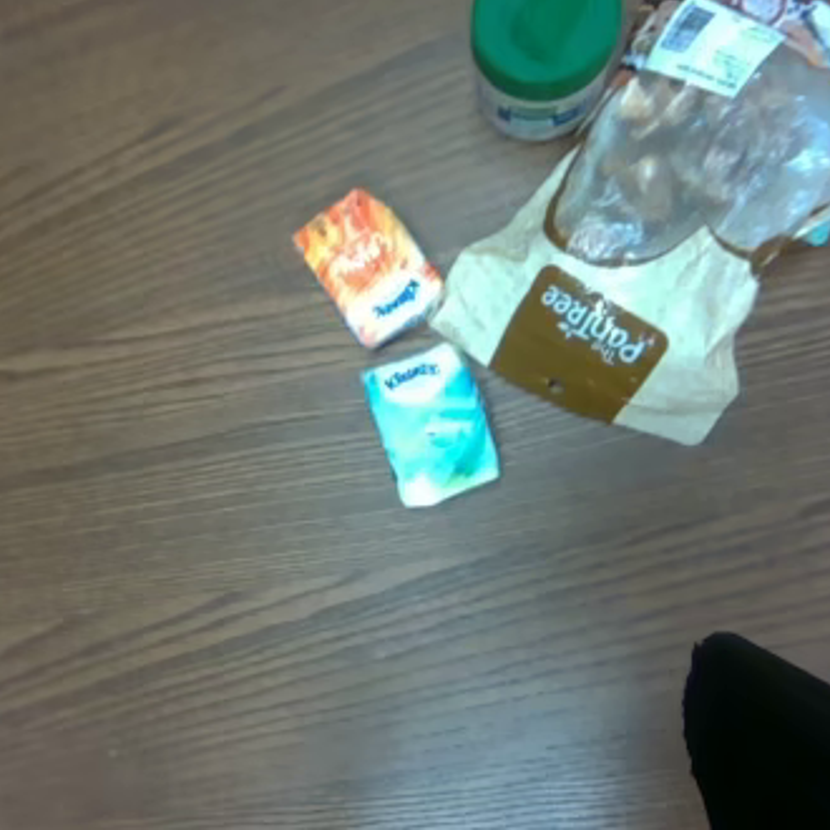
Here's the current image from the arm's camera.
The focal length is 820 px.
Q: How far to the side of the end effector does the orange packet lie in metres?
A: 0.030 m right
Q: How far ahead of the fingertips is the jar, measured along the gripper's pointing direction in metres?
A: 0.323 m
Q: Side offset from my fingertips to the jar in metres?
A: 0.108 m right
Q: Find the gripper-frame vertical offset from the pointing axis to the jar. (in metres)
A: 0.069 m up
